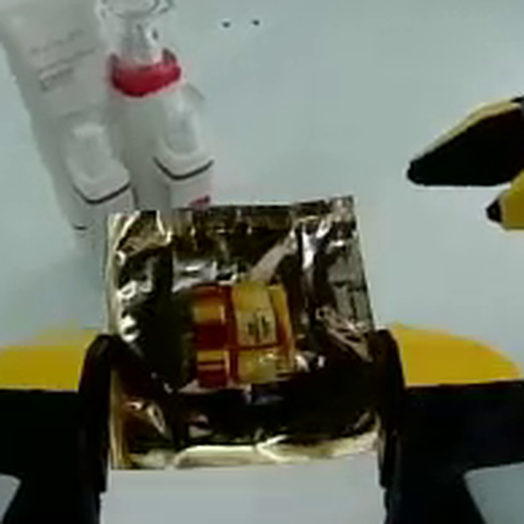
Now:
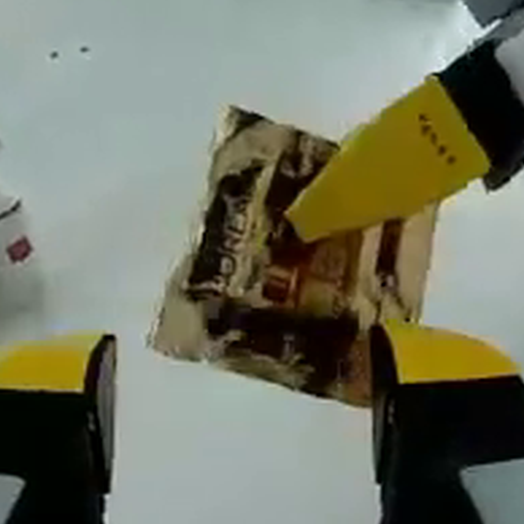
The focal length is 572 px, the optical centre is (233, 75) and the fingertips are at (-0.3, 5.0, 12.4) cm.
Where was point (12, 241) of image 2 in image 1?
[195, 198]
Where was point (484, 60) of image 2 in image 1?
out of view
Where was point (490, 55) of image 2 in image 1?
out of view
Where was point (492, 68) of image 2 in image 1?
out of view
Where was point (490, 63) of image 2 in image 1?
out of view
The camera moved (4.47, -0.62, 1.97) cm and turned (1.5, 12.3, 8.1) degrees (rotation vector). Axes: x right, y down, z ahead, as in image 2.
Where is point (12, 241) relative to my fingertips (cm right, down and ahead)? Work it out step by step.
Same point in image 1: (195, 198)
Lens distortion: too large to triangulate
Depth: about 29.5 cm
Right of the camera: about -12.5 cm
Down from the camera: about 9.4 cm
Offset = (right, down, depth) - fingertips = (-12.5, 9.4, 29.5) - (-0.3, 5.0, 12.4) = (-12.2, 4.4, 17.1) cm
Would the fingertips close on that exact spot? no
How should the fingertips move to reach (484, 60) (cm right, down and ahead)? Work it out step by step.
Same point in image 1: out of view, so can't triangulate
Depth: about 13.0 cm
Right of the camera: about 6.1 cm
Down from the camera: about -0.3 cm
Offset = (right, down, depth) - fingertips = (6.1, -0.3, 13.0) - (-0.3, 5.0, 12.4) = (6.4, -5.3, 0.6) cm
Would the fingertips close on that exact spot? no
